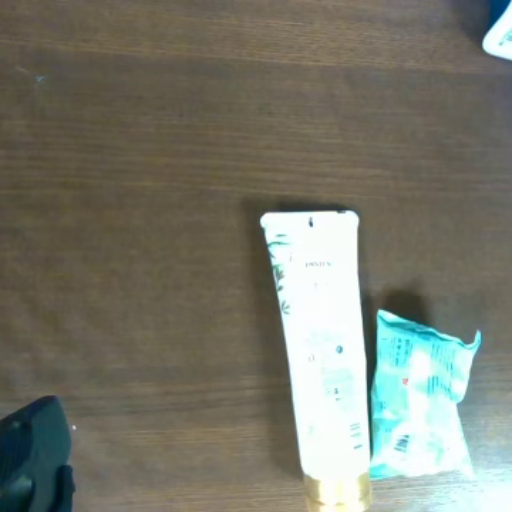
For the package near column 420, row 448 to get to the tube, it must be dragged across the image to the left.
Gripper direction (vertical, image) to get away from the package: up.
Along the image's vertical axis, the tube is displaced from the package in this direction: up.
